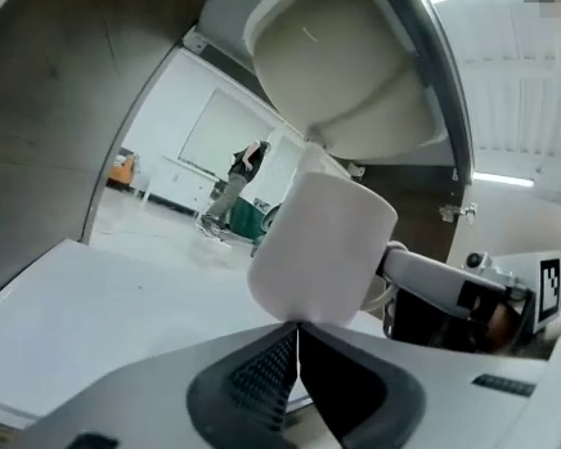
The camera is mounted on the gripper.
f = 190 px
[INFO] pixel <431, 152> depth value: 48 cm.
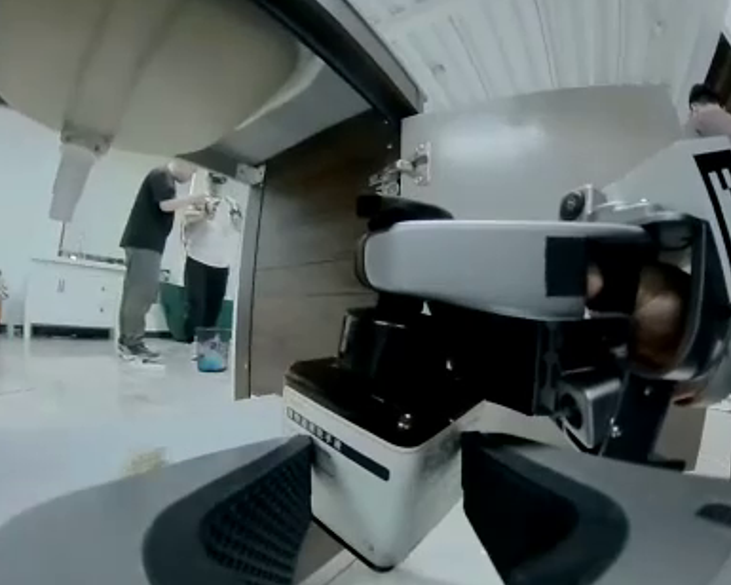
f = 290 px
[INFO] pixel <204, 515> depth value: 4 cm.
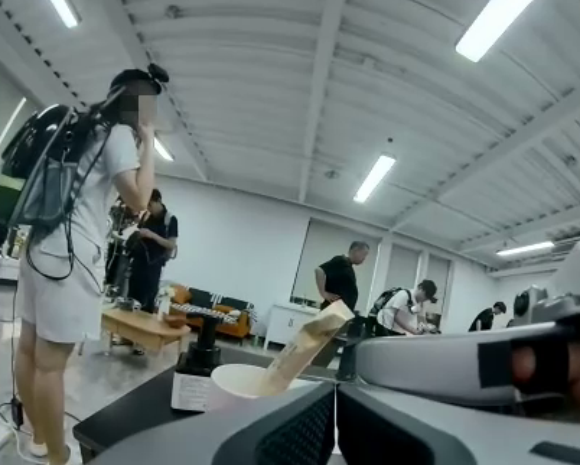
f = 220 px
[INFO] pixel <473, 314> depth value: 354 cm.
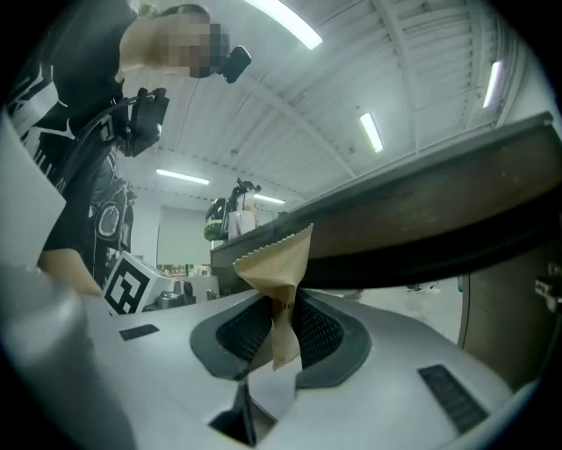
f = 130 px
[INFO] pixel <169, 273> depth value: 315 cm.
